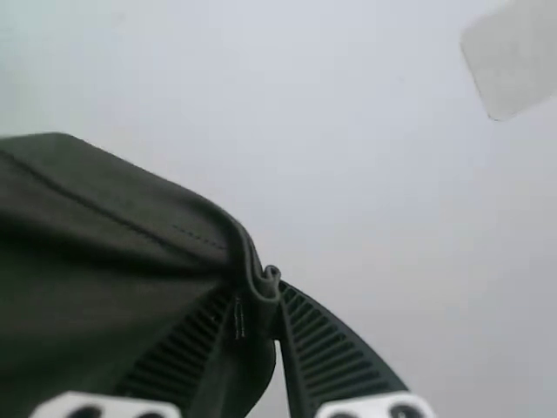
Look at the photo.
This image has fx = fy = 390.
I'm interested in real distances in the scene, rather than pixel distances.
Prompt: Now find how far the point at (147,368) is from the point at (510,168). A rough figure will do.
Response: 291mm

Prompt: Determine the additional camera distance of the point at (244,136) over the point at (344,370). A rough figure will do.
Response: 201mm

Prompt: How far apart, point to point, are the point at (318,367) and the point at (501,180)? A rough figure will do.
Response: 260mm

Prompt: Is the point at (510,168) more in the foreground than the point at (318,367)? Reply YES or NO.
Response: NO

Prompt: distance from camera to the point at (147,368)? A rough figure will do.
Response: 82mm

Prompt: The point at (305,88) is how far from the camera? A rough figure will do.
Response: 283mm

